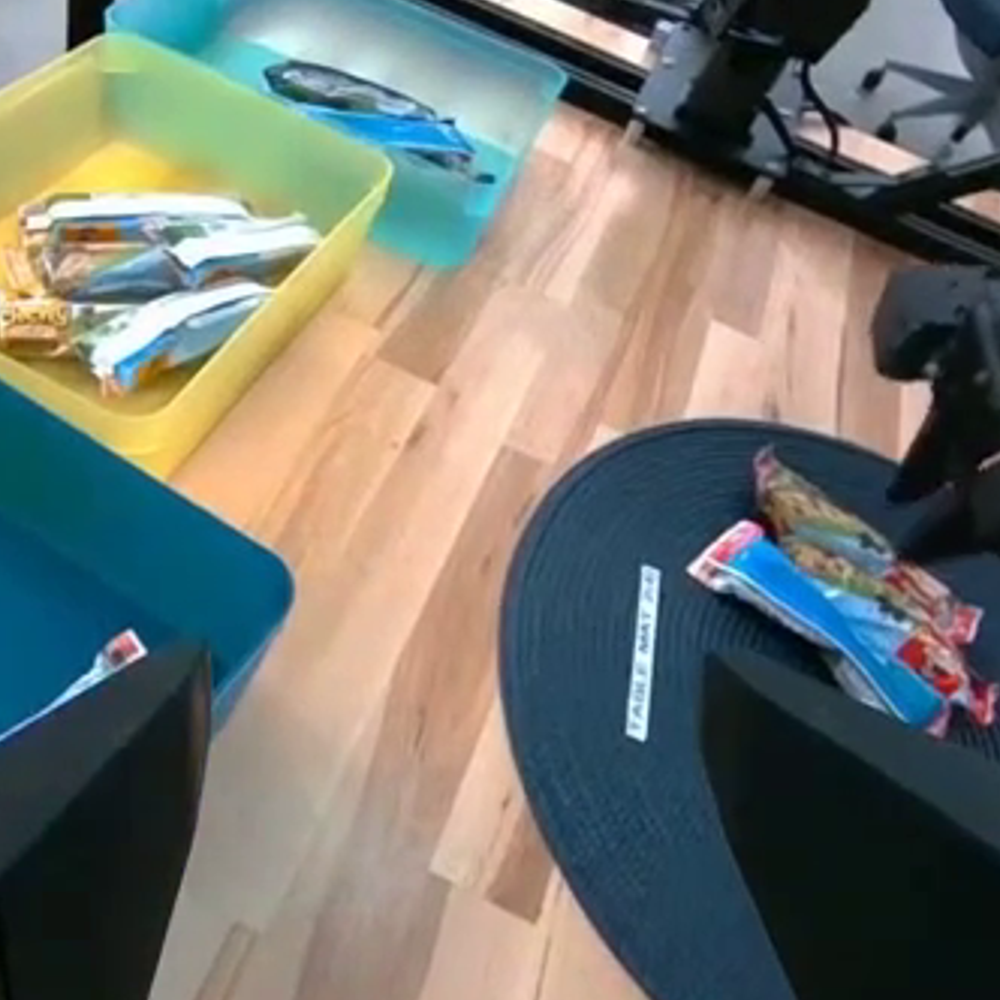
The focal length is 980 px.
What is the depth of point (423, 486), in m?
0.480
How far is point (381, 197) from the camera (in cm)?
51.8
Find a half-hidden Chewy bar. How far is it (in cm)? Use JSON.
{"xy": [745, 567], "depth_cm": 46.8}
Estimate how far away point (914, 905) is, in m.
0.071
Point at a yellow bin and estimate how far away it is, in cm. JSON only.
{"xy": [121, 121], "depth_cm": 57.9}
